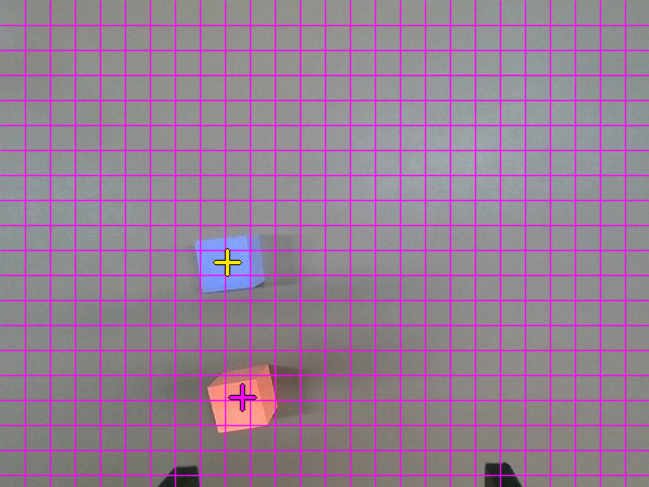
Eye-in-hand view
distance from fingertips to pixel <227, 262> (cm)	42.6
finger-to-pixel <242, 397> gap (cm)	44.5
